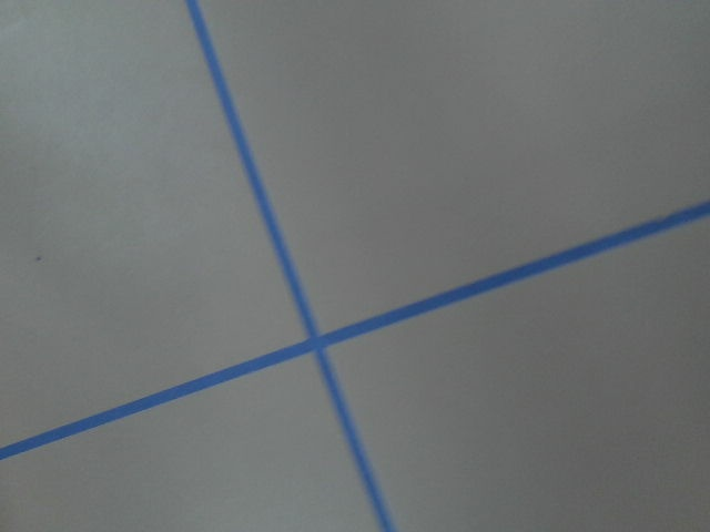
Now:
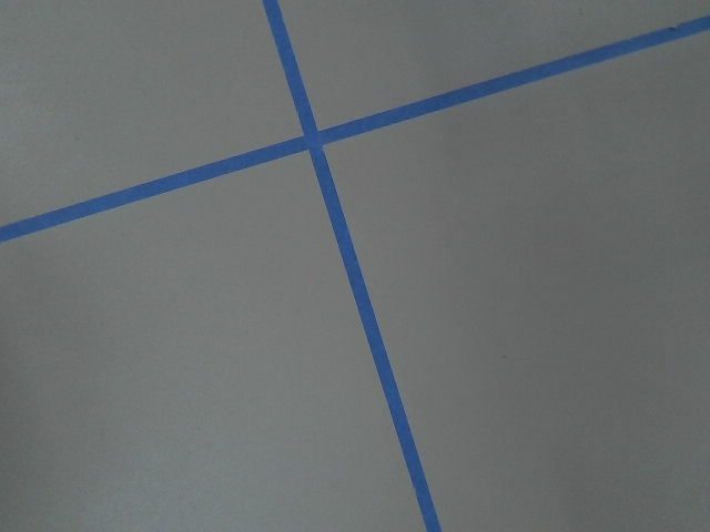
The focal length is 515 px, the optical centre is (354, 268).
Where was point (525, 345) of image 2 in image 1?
out of view
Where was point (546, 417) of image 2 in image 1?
out of view
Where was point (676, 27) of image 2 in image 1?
[661, 219]
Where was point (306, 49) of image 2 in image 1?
[306, 266]
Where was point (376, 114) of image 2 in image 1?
[366, 319]
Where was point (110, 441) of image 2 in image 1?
out of view
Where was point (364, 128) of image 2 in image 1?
[357, 331]
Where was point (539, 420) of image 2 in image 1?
out of view
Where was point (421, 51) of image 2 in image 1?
[403, 262]
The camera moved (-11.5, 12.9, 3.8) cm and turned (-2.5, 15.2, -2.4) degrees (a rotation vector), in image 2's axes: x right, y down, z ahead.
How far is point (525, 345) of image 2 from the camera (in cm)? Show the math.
Match in image 1: out of view, so can't triangulate
Depth by eye ≈ 37.0 cm
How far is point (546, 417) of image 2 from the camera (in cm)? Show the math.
Match in image 1: out of view, so can't triangulate
Depth by eye ≈ 37.3 cm
